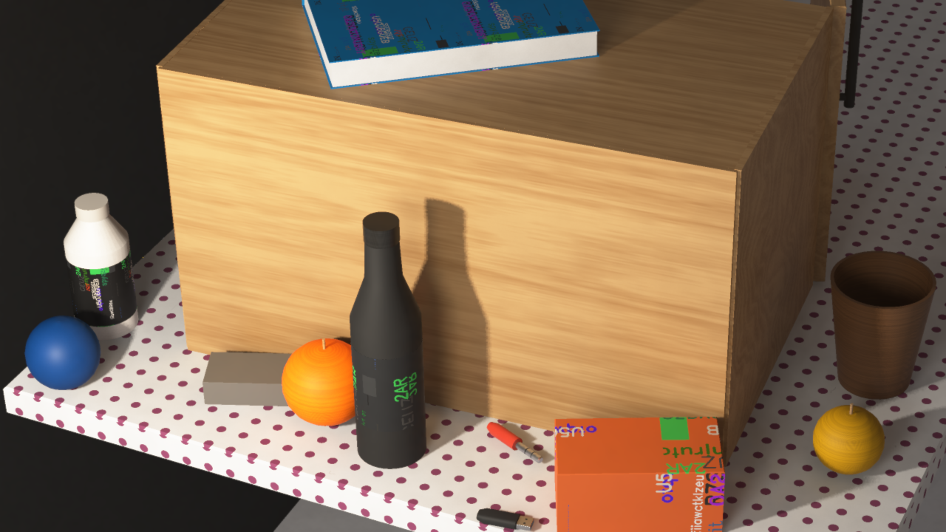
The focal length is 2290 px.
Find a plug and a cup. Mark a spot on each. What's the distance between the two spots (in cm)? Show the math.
Plug: pixel (505, 519), depth: about 187.9 cm
Cup: pixel (879, 321), depth: about 195.9 cm
Difference in the image plane: about 36.0 cm
Depth difference = 195.9 - 187.9 = 8.0 cm
Total distance = sqrt(difference in the image plane^2 + depth difference^2) = sqrt(36.0^2 + 8.0^2) = 36.9 cm
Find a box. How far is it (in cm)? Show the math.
Pixel: (638, 474)
Edge pixels: (554, 474), (724, 474)
Apparent size = 724 - 554 = 170 px
Physical size: about 13.7 cm
Distance from the camera = focal length * physical size / apparent size = 2290 * 13.7 / 170 = 184.5 cm
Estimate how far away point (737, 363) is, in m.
1.910
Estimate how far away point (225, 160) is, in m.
1.967
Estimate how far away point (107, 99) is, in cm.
250.1
